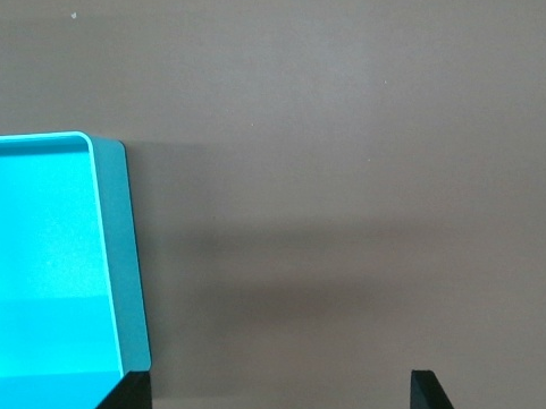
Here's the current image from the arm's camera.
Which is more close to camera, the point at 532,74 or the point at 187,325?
The point at 532,74.

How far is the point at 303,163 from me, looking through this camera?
~53.5 centimetres.

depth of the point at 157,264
~56.8 centimetres.

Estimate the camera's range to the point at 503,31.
~49.2 centimetres.

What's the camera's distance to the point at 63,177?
~56.0 centimetres.

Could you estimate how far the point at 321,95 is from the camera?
~52.0 centimetres.

